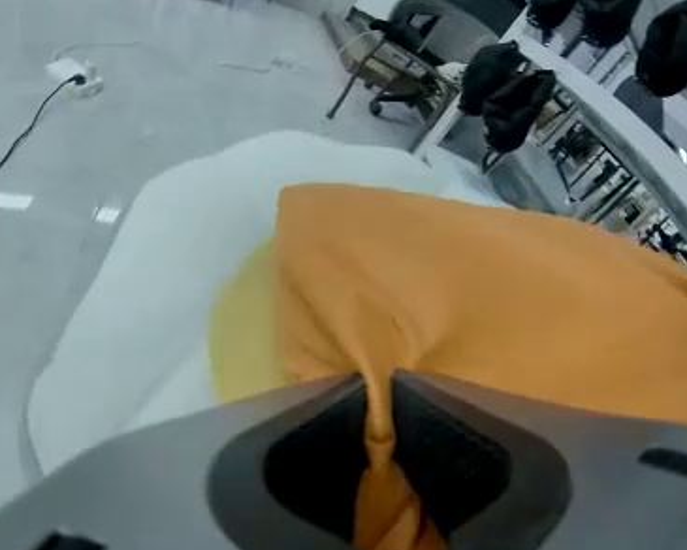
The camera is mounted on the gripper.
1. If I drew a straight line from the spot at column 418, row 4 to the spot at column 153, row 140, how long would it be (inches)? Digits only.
45.5
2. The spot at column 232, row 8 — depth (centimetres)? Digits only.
141.1
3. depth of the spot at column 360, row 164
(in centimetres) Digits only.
48.1
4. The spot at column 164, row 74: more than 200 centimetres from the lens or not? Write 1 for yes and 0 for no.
0
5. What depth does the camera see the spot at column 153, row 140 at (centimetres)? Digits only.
63.1
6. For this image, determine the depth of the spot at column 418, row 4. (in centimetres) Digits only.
85.0
